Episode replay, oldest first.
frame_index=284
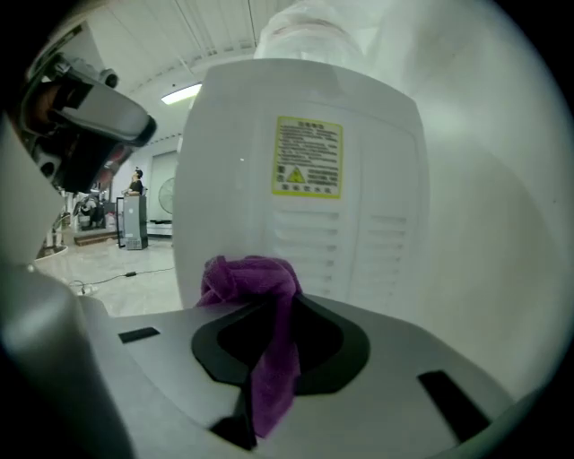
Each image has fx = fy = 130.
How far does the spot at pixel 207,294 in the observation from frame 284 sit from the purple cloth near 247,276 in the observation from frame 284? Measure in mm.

37

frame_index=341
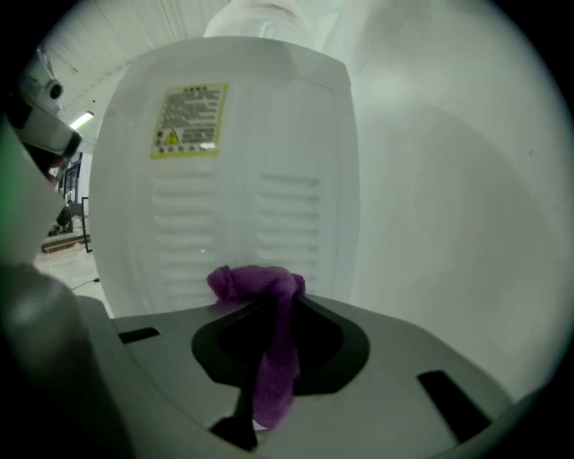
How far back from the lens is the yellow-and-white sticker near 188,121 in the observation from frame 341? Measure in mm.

72

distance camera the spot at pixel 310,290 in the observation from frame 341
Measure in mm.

128

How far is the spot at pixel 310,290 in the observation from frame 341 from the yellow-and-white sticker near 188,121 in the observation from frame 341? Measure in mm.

182

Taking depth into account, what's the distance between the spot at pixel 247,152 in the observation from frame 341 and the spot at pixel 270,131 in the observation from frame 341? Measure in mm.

26

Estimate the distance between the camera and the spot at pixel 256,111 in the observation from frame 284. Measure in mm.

96

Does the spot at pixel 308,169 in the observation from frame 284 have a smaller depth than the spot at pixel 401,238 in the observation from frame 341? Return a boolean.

true

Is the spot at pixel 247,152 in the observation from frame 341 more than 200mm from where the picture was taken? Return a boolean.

false

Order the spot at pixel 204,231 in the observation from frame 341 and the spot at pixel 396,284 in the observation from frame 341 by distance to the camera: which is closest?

spot at pixel 204,231 in the observation from frame 341

